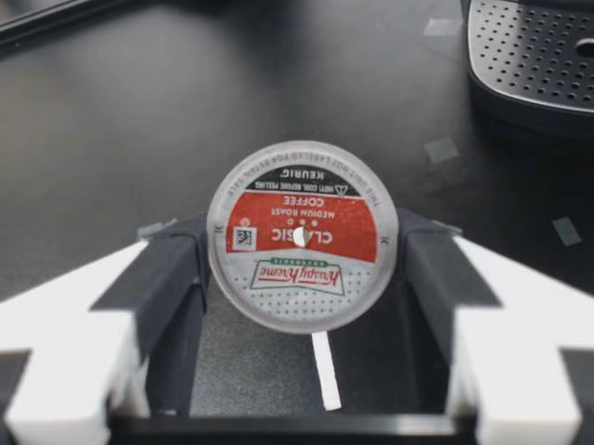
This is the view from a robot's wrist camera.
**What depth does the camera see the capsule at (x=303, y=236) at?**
12 cm

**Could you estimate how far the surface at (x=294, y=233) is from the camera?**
12 cm

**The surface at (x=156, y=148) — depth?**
48 cm

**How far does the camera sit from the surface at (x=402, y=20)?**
50 cm

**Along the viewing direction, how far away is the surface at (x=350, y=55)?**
49 cm

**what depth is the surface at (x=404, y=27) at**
50 cm

